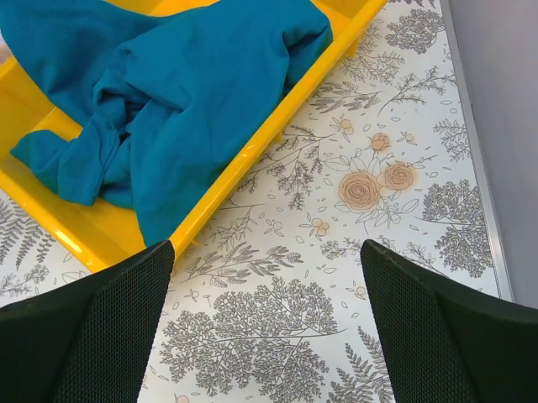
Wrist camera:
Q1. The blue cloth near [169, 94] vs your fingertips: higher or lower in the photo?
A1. Higher

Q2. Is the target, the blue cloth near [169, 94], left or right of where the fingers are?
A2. Left

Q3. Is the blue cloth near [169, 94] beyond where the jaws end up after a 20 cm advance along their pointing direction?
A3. No

